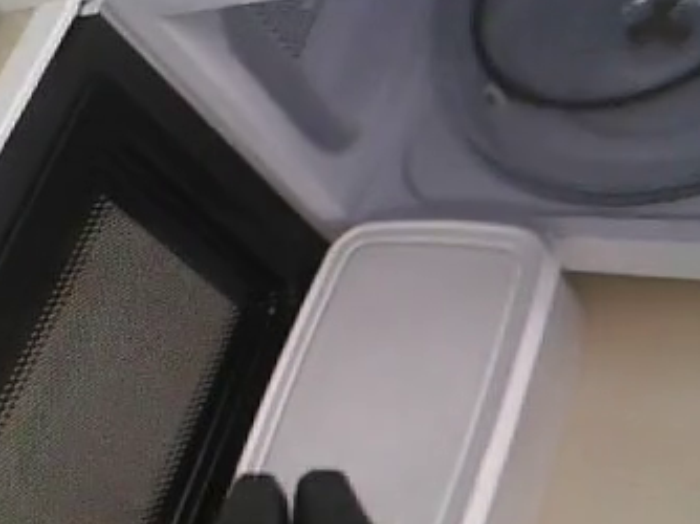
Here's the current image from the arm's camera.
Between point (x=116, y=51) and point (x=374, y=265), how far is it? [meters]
Somewhere around 0.18 m.
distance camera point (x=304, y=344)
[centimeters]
Roughly 55 cm.
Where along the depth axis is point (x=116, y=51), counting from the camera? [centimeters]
45 cm from the camera.
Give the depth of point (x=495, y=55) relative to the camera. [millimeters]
Roughly 601 mm.
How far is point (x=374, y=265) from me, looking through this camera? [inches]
Close to 22 in.
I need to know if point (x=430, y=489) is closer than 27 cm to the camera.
no
